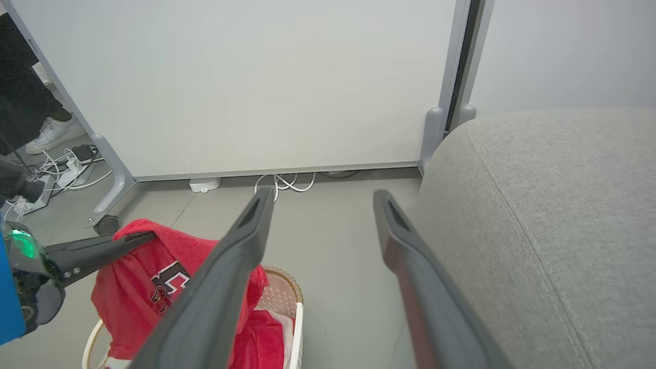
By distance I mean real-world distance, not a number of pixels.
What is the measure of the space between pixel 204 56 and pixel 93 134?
453 mm

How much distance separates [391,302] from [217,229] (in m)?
0.494

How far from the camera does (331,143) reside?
2.291ft

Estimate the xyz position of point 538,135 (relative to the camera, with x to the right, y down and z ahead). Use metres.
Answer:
(0.252, -0.056, 0.287)

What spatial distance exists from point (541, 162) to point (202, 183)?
85.6 cm

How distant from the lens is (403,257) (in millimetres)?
76

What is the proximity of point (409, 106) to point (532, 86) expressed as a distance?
289 millimetres

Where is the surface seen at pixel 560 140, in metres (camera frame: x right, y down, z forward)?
(0.265, -0.048, 0.271)

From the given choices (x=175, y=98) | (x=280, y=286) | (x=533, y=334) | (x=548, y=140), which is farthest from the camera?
(x=175, y=98)

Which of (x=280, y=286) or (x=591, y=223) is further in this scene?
(x=280, y=286)

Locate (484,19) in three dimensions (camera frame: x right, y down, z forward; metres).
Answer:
(0.323, -0.334, 0.493)

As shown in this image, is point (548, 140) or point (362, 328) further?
point (362, 328)

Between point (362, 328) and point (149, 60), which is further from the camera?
point (149, 60)

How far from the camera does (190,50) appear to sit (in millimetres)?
558

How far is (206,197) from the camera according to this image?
32.20 inches

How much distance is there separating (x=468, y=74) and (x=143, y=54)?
2.476 feet

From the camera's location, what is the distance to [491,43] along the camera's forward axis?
1.717ft

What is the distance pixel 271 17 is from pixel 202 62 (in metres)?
0.194

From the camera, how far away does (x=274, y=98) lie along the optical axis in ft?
2.042

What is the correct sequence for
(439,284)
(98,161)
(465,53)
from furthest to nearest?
(98,161) → (465,53) → (439,284)

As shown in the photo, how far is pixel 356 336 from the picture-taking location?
46.5 centimetres

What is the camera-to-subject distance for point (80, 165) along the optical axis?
0.997 m

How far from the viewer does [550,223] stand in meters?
0.203
